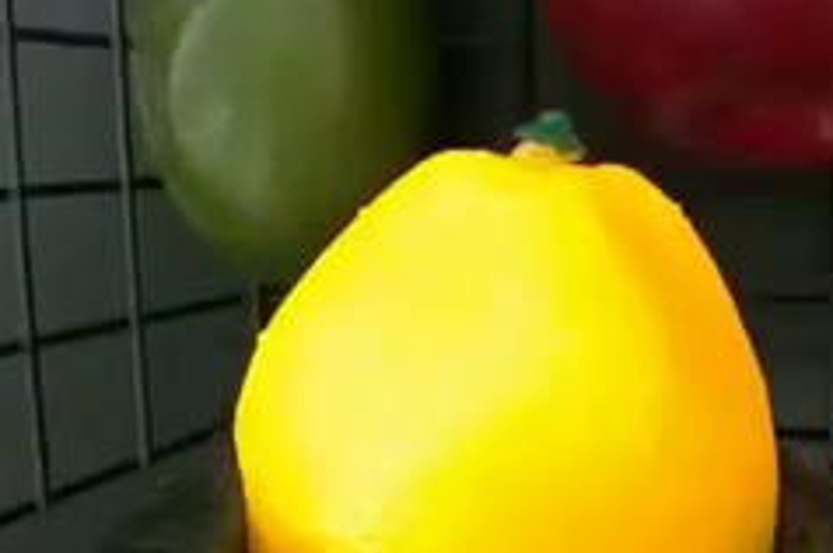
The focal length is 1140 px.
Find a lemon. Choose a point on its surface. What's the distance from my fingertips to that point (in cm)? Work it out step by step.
Where the fingertips would meet: pixel (496, 496), depth ≈ 11.0 cm
Lemon: pixel (509, 530), depth ≈ 7.9 cm
Forward = object depth − fingertip depth = 7.9 − 11.0 = -3.1 cm
Right of the fingertips ≈ -0.2 cm
Down from the fingertips ≈ -0.3 cm
Distance = √(forward² + right² + down²) = √((-3.1)² + (-0.2)² + (-0.3)²) = 3.1 cm
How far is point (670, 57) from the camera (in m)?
0.145
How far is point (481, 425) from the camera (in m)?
0.079
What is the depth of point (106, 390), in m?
0.254
